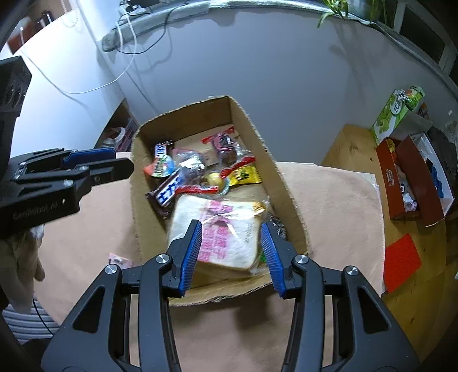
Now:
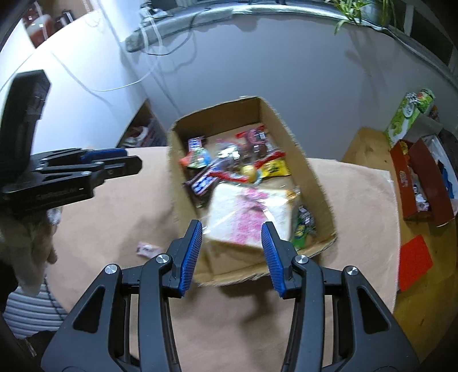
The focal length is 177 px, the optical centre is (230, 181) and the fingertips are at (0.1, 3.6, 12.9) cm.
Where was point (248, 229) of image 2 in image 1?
[211, 246]
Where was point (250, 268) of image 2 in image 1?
[214, 288]
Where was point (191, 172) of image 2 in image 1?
[156, 181]
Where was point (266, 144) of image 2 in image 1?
[236, 149]
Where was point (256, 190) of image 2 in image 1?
[220, 202]
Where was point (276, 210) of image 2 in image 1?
[242, 225]
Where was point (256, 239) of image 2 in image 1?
[220, 257]
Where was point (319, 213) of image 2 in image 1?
[292, 226]
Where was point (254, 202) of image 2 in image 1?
[218, 216]
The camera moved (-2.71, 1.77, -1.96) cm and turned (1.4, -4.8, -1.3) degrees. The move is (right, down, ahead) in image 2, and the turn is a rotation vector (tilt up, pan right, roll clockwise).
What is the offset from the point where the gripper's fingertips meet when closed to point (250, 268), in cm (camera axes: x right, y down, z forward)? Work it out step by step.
Match in image 1: (214, 288)
Lens distortion: too large to triangulate
Estimated depth ~ 20.2 cm
Right of the camera ~ 2.6 cm
Down from the camera ~ 11.1 cm
Offset = (right, down, depth) - fingertips = (2.6, 11.1, 20.2) - (0.1, 3.6, 12.9) = (2.5, 7.5, 7.3) cm
Would closing now pinch that exact spot? no
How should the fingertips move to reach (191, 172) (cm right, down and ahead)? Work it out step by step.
Match in image 1: (156, 181)
Lens distortion: too large to triangulate
Estimated depth ~ 27.2 cm
Right of the camera ~ -6.2 cm
Down from the camera ~ -1.3 cm
Offset = (right, down, depth) - fingertips = (-6.2, -1.3, 27.2) - (0.1, 3.6, 12.9) = (-6.3, -4.9, 14.3) cm
Would closing now pinch that exact spot? no
